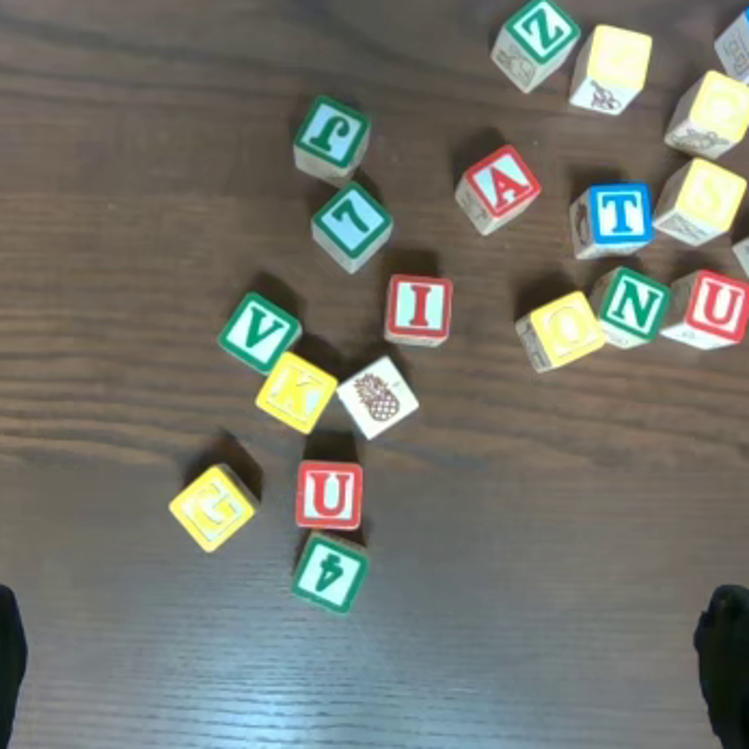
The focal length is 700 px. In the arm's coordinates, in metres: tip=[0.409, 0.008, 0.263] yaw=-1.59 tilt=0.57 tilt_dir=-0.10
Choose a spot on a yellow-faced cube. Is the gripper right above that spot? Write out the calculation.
Yellow-faced cube: at (212, 506)
Going straight down, the gripper lands at: (327, 505)
Error right in the image ≈ -0.055 m
Error up in the image ≈ -0.001 m
Image right, in the arm's axes = (cos(yaw), sin(yaw)) = (cos(-1.59), sin(-1.59)) = (-0.019, -1.000)
Image up, in the arm's axes = (-sin(yaw), cos(yaw)) = (1.000, -0.019)
Move = error right × image right + error up × image up = -0.055 × (-0.019, -1.000) + (-0.001) × (1.000, -0.019) = (0.000, 0.055) m
Target = tip + move = (0.409, 0.008) + (0.000, 0.055) = (0.409, 0.063) m
Length of the move = √(0.000² + 0.055²) = 0.055 m
Lined up (within 0.02 m)? 0.055 ≥ 0.02, so no
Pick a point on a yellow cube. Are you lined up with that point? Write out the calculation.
Yellow cube: at (557, 331)
Going straight down, the gripper lands at: (327, 505)
Error right in the image ≈ 0.111 m
Error up in the image ≈ 0.085 m
Image right, in the arm's axes = (cos(yaw), sin(yaw)) = (cos(-1.59), sin(-1.59)) = (-0.019, -1.000)
Image up, in the arm's axes = (-sin(yaw), cos(yaw)) = (1.000, -0.019)
Move = error right × image right + error up × image up = 0.111 × (-0.019, -1.000) + 0.085 × (1.000, -0.019) = (0.083, -0.113) m
Target = tip + move = (0.409, 0.008) + (0.083, -0.113) = (0.492, -0.105) m
Length of the move = √(0.083² + (-0.113)²) = 0.140 m
Lined up (within 0.02 m)? 0.140 ≥ 0.02, so no
